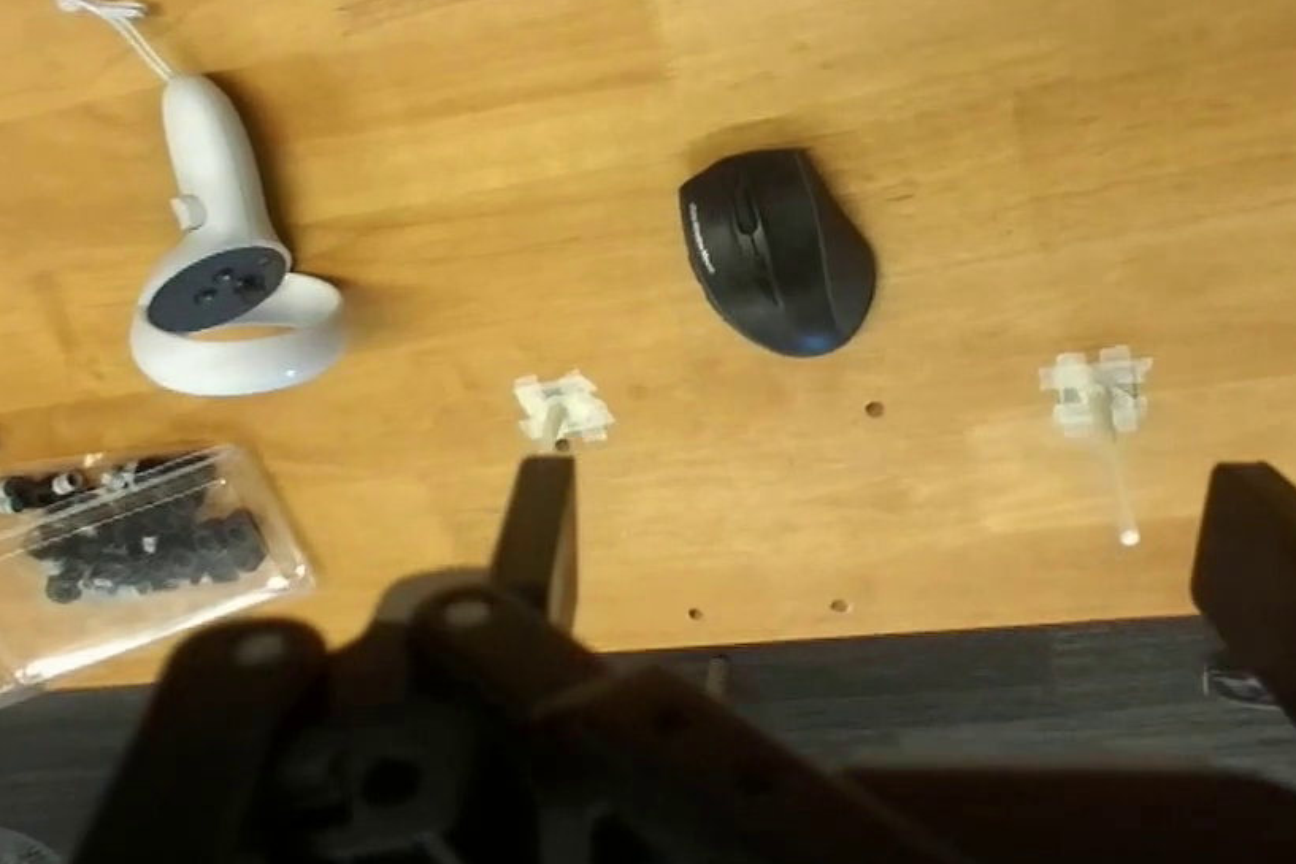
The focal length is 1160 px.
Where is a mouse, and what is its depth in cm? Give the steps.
Location: (781, 256)
Opposite edges: (716, 163), (838, 346)
Size in the image = sqrt((838 - 716)^2 + (346 - 163)^2) = 220 px
Real size: about 9.6 cm
Distance from the camera = focal length * real size / size in the image = 1160 * 9.6 / 220 = 50.6 cm
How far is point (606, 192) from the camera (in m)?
0.512
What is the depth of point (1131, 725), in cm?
177.6
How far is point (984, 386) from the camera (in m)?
0.536
